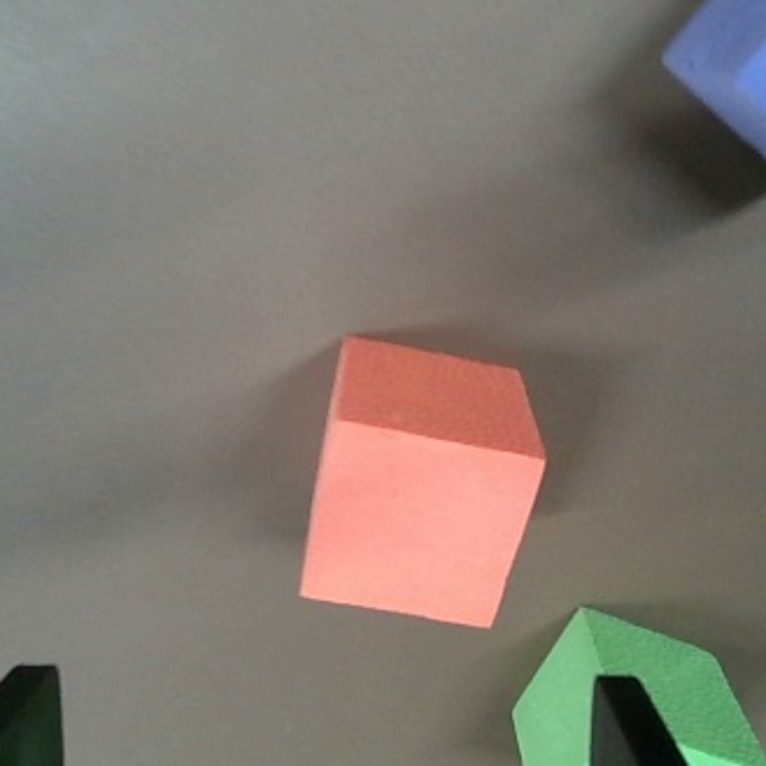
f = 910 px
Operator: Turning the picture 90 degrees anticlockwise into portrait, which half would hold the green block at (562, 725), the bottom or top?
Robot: Top.
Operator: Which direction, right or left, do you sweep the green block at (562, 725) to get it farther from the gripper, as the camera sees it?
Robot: Right.
